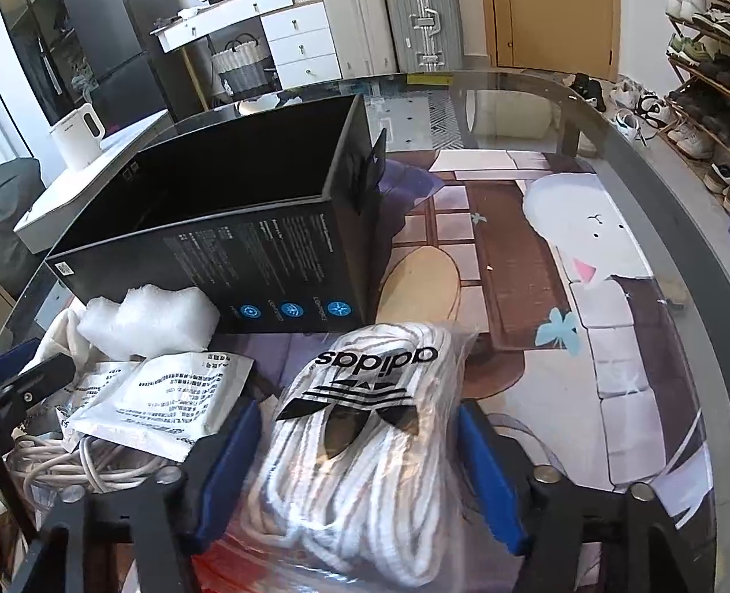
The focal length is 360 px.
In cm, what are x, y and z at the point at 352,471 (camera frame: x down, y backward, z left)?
(4.5, -8.4, 0.3)

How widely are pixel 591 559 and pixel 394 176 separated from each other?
0.256 meters

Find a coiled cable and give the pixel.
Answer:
(75,465)

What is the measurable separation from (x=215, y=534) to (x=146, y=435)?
0.233 ft

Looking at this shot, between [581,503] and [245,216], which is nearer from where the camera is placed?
[581,503]

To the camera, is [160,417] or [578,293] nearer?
[160,417]

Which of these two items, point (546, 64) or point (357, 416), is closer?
point (357, 416)

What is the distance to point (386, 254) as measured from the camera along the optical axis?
197 mm

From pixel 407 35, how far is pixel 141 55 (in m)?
1.541

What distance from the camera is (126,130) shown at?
108.9 centimetres

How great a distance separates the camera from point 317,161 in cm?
21.9

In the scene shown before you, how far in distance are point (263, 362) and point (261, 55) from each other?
2077 mm

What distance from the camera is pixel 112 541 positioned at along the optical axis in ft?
0.165

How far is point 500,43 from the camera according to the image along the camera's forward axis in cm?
169.7

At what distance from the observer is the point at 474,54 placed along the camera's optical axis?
1805 mm

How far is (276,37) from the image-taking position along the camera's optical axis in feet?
4.843

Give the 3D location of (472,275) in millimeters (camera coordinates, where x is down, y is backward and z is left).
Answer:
(-11, -179, -56)

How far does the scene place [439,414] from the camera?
0.098 meters
